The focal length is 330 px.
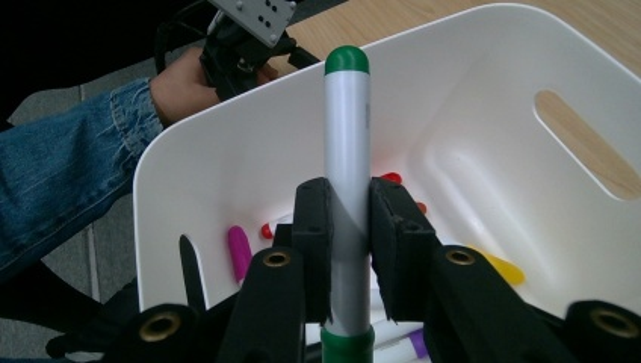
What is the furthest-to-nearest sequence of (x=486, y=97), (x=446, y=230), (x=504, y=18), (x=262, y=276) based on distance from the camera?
(x=446, y=230)
(x=486, y=97)
(x=504, y=18)
(x=262, y=276)

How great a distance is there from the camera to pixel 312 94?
0.695 feet

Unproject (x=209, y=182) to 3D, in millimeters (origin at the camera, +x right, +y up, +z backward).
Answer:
(-79, -1, -234)

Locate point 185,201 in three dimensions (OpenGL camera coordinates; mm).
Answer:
(-90, -14, -220)

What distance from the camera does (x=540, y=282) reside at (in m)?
0.25

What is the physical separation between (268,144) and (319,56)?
0.22m

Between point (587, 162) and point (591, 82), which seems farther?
point (587, 162)

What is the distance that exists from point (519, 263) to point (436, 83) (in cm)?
15.5

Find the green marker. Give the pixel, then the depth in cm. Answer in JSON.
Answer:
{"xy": [346, 152], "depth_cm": 9.7}

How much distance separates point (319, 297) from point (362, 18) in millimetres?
429

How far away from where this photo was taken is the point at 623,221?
7.41 inches

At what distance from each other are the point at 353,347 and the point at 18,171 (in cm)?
34.7

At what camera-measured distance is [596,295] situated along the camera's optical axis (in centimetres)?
21.8

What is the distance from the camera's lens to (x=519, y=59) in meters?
0.21

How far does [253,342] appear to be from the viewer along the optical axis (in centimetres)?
5.0

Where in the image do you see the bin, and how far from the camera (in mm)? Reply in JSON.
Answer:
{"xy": [484, 97], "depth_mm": 245}

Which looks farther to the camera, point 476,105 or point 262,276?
point 476,105

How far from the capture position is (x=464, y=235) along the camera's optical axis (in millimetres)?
276

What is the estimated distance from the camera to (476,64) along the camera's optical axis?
23.1 cm
